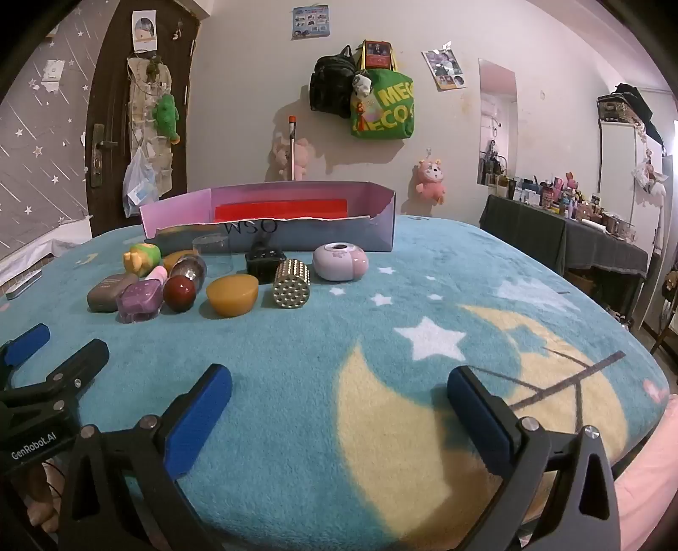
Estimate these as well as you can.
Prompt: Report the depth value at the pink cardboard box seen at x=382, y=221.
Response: Close to 27 centimetres.

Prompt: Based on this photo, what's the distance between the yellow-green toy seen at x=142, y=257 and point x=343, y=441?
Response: approx 26 centimetres

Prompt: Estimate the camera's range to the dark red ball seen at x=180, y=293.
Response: Estimated at 16 centimetres.

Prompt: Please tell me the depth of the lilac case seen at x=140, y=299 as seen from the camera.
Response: 15 centimetres.

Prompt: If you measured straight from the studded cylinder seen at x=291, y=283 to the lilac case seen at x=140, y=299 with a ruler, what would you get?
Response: They're about 12 centimetres apart.

